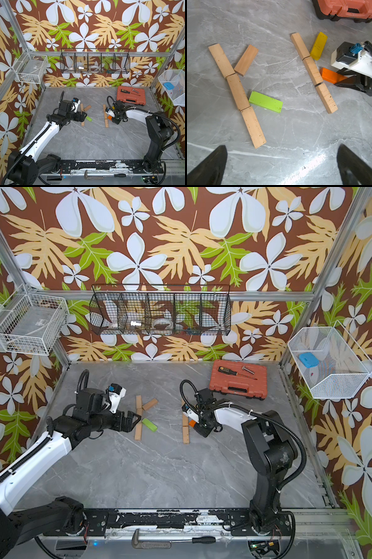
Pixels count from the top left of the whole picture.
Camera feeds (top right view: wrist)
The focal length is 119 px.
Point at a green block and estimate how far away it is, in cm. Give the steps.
Pixel: (265, 101)
Edges: (250, 96), (282, 107)
Span in the image = sqrt((282 - 250)^2 + (107 - 96)^2) = 34 px
Real span ≈ 7.5 cm
Distance from the camera = focal length * real span / span in the image = 119 * 7.5 / 34 = 26.2 cm
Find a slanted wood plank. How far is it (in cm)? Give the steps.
Pixel: (246, 60)
Edges: (238, 73), (254, 47)
Span in the image = sqrt((254 - 238)^2 + (73 - 47)^2) = 31 px
Real span ≈ 7.5 cm
Distance from the camera = focal length * real span / span in the image = 119 * 7.5 / 31 = 28.8 cm
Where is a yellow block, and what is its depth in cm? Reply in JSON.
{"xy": [318, 46], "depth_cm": 36.2}
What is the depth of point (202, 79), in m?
0.252
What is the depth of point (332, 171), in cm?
27.9
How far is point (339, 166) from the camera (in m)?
0.093
